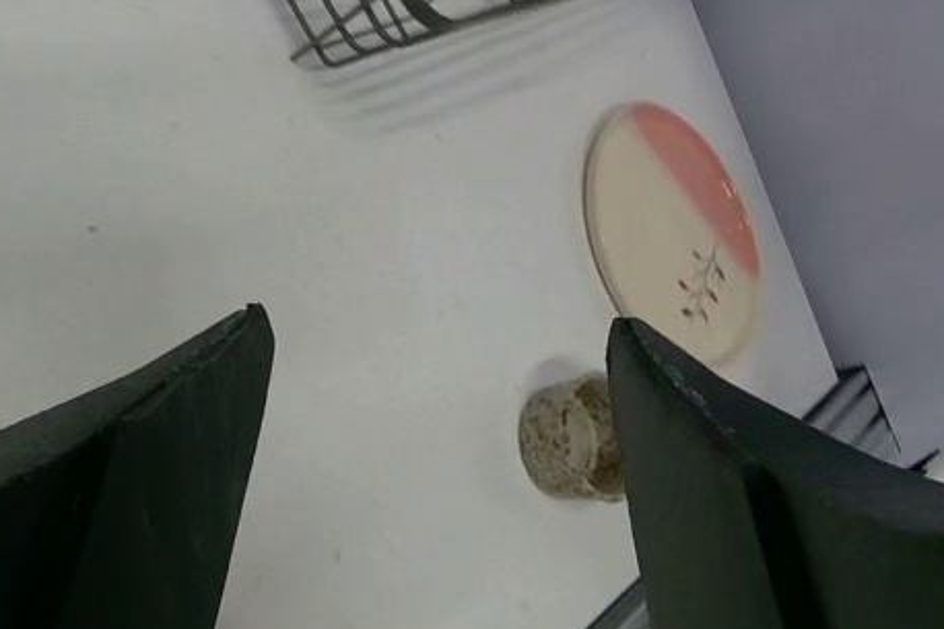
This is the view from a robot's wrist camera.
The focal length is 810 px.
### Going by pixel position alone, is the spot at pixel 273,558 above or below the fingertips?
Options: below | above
below

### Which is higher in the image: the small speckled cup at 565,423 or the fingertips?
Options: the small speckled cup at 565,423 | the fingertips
the fingertips

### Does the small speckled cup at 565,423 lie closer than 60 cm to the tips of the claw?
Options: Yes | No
Yes

